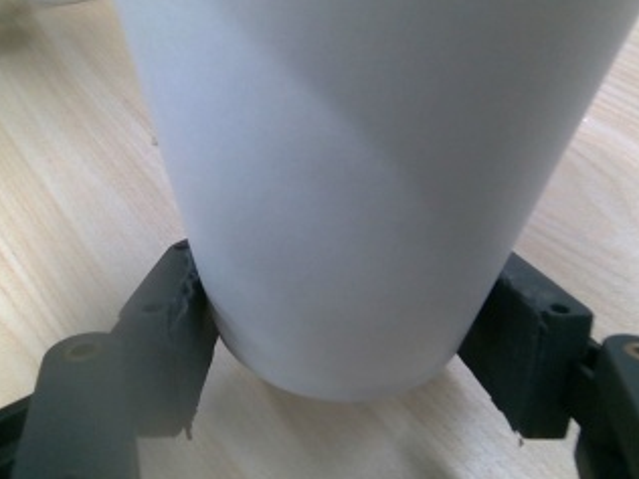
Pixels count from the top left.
Prompt: i need the depth for the cup at (x=350, y=190)
Response: It's about 0.046 m away.

Prompt: i need the depth for the surface at (x=421, y=350)
Response: It's about 0.072 m away.

Prompt: i need the depth for the surface at (x=126, y=360)
Response: It's about 0.061 m away.

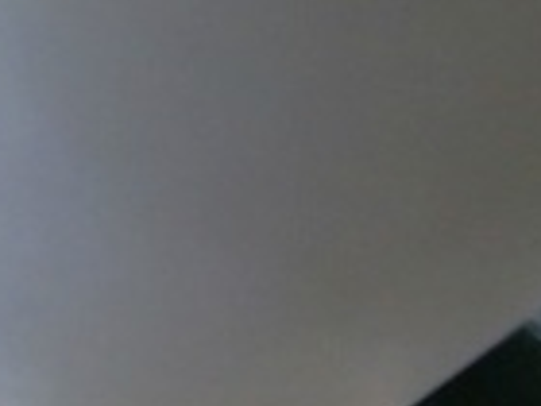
Prompt: i need the depth for the cup at (x=272, y=75)
Response: It's about 0.044 m away.

Prompt: i need the depth for the surface at (x=71, y=133)
Response: It's about 0.046 m away.

Prompt: i need the depth for the surface at (x=52, y=380)
Response: It's about 0.067 m away.

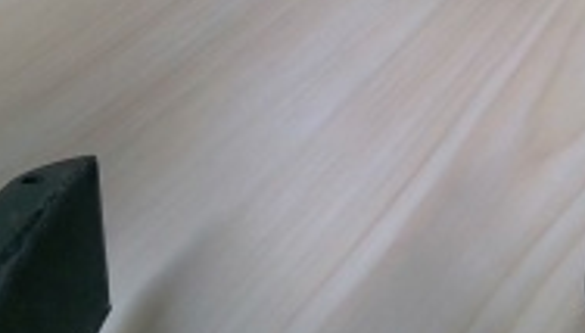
Prompt: i need the depth for the surface at (x=116, y=23)
Response: It's about 0.149 m away.

Prompt: i need the depth for the surface at (x=430, y=219)
Response: It's about 0.130 m away.

Prompt: i need the depth for the surface at (x=76, y=35)
Response: It's about 0.147 m away.

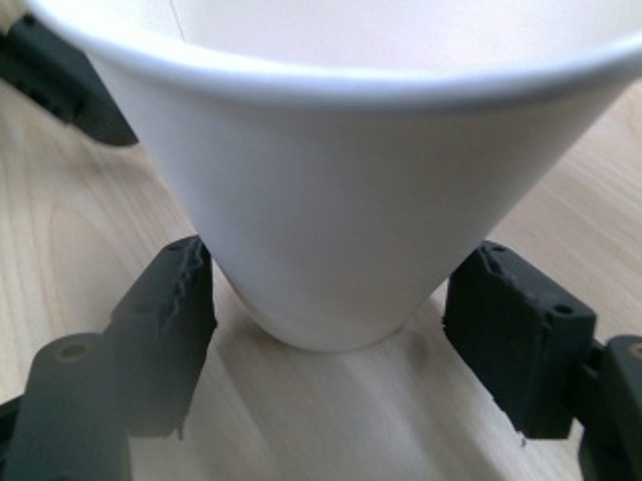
Prompt: i need the depth for the surface at (x=233, y=293)
Response: It's about 0.115 m away.

Prompt: i need the depth for the white paper cup at (x=340, y=201)
Response: It's about 0.045 m away.

Prompt: i need the depth for the surface at (x=293, y=273)
Response: It's about 0.061 m away.

